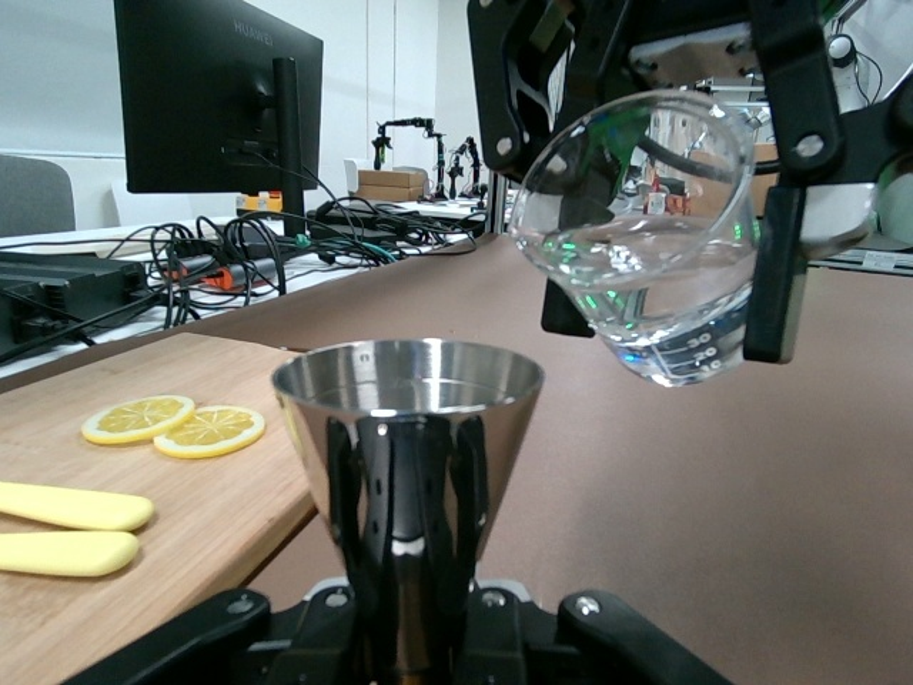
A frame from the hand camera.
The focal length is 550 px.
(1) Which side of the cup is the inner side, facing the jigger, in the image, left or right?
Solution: Left.
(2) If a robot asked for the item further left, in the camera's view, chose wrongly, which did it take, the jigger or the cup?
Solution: The cup.
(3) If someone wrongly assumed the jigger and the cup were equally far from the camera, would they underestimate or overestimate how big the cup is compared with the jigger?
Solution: Underestimate.
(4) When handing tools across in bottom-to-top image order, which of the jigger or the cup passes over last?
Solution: The cup.
